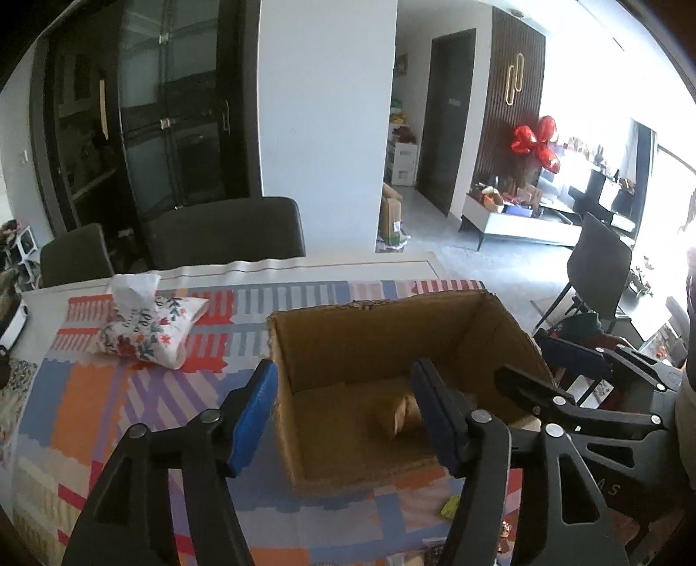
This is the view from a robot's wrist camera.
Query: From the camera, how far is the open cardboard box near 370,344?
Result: 27.9 centimeters
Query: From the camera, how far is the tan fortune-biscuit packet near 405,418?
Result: 27.1 centimeters
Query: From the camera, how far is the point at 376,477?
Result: 13.3 centimeters
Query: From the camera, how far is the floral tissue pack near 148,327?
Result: 31.6 centimeters
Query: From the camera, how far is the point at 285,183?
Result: 116.0 centimeters
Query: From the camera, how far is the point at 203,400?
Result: 30.5 centimeters
